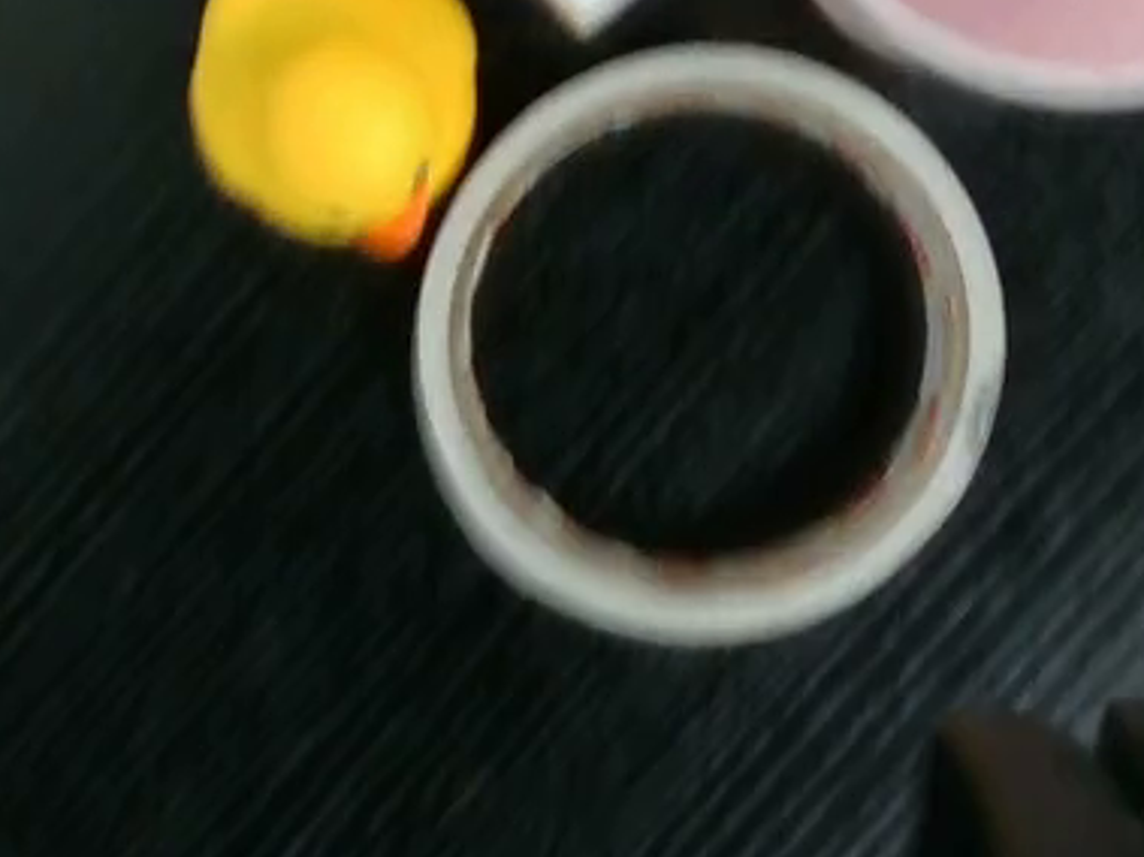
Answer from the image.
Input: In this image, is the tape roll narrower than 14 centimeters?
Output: Yes
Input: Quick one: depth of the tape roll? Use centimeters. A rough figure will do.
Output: In camera coordinates, the tape roll has a depth of 31 centimeters.
